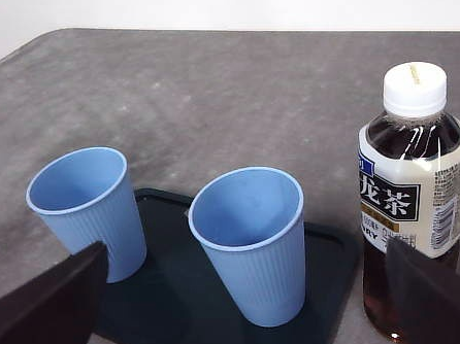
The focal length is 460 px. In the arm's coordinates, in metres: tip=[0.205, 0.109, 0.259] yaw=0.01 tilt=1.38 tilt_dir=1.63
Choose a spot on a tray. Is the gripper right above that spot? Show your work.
Tray: pixel (172, 312)
Spot straight below the gripper: below the image
Error right in the image ≈ -0.115 m
Error up in the image ≈ 0.167 m
Image right, in the arm's axes = (cos(yaw), sin(yaw)) = (cos(0.01), sin(0.01)) = (1.000, 0.010)
Image up, in the arm's axes = (-sin(yaw), cos(yaw)) = (-0.010, 1.000)
Move = error right × image right + error up × image up = -0.115 × (1.000, 0.010) + 0.167 × (-0.010, 1.000) = (-0.117, 0.166) m
Target = tip + move = (0.205, 0.109) + (-0.117, 0.166) = (0.088, 0.275) m
Distance to move = √((-0.117)² + 0.166²) = 0.203 m
Lined up (within 0.02 m)? 0.203 ≥ 0.02, so no
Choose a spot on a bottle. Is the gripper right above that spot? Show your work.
Bottle: pixel (416, 147)
Spot straight below the gripper: below the image
Error right in the image ≈ 0.075 m
Error up in the image ≈ 0.112 m
Image right, in the arm's axes = (cos(yaw), sin(yaw)) = (cos(0.01), sin(0.01)) = (1.000, 0.010)
Image up, in the arm's axes = (-sin(yaw), cos(yaw)) = (-0.010, 1.000)
Move = error right × image right + error up × image up = 0.075 × (1.000, 0.010) + 0.112 × (-0.010, 1.000) = (0.074, 0.113) m
Target = tip + move = (0.205, 0.109) + (0.074, 0.113) = (0.279, 0.222) m
Distance to move = √(0.074² + 0.113²) = 0.135 m
Lined up (within 0.02 m)? 0.135 ≥ 0.02, so no
